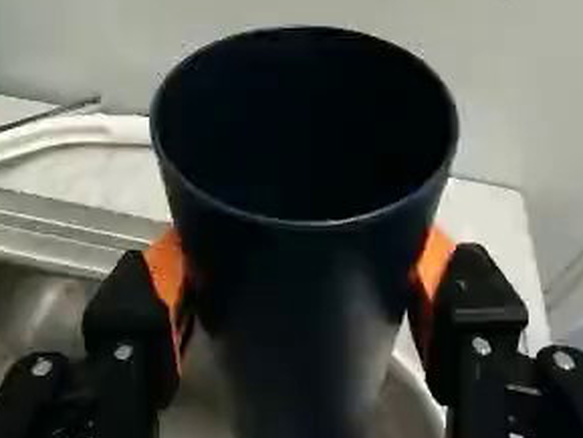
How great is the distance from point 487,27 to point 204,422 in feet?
1.232

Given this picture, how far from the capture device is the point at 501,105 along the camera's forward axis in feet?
1.069

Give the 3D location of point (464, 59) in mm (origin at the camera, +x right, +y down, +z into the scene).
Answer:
(114, -104, 302)

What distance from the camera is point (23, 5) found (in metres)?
0.333

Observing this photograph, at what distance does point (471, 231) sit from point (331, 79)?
242mm

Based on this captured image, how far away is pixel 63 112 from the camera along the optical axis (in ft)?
1.194

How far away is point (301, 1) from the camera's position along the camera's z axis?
11.44 inches

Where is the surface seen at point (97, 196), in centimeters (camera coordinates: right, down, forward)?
(-13.9, -1.7, 35.0)

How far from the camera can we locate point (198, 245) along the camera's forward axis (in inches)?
4.27

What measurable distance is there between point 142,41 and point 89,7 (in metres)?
0.042

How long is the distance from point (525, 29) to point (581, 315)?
356mm

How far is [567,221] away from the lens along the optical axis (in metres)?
0.404

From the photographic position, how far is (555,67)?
0.294 meters

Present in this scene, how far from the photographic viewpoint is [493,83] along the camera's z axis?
31.3cm

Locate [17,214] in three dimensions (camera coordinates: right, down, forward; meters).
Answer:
(-0.188, -0.004, 0.336)

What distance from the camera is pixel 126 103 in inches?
15.44

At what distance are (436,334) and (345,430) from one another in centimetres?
5.6

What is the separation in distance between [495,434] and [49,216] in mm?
313
